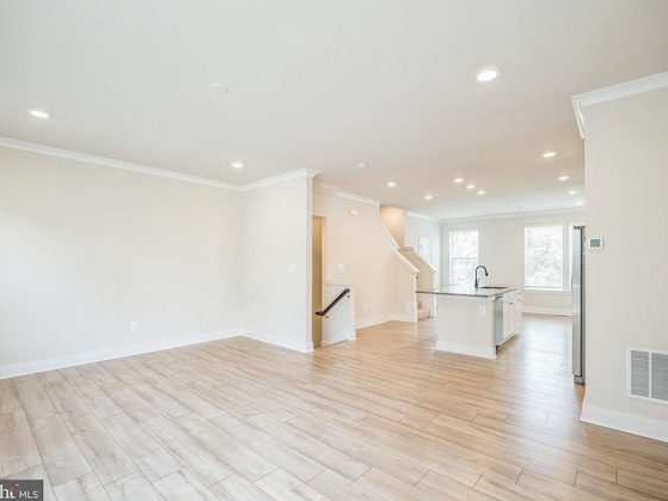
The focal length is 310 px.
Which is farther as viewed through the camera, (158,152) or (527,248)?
(527,248)

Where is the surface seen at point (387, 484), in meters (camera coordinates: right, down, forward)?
(0.34, 1.46, 1.95)

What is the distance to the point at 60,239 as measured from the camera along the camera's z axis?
14.1ft

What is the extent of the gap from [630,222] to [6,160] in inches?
262

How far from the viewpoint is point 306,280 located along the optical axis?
494cm

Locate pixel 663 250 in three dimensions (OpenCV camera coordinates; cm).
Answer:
(255, 0, 236)

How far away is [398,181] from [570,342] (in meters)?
4.23

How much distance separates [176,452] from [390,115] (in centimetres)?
343

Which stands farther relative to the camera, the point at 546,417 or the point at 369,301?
the point at 369,301

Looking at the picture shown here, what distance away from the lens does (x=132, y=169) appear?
4.93 m

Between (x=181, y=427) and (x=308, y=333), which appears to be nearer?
(x=181, y=427)

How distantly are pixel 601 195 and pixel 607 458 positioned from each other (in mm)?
2025

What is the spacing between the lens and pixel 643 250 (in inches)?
95.8

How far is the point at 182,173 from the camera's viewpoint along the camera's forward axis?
5393 mm

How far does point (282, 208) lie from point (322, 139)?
1865mm

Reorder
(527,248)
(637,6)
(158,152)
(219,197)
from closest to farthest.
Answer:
(637,6), (158,152), (219,197), (527,248)

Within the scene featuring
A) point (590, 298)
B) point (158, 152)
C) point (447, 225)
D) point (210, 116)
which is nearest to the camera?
point (590, 298)

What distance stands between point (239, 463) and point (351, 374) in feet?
6.44

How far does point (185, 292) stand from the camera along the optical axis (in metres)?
5.43

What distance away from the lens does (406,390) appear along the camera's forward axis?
3.45 m

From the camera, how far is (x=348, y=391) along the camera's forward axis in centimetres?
344

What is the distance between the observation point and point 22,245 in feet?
13.2

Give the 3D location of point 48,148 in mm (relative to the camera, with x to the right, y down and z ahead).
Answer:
(-3731, -1330, 4237)
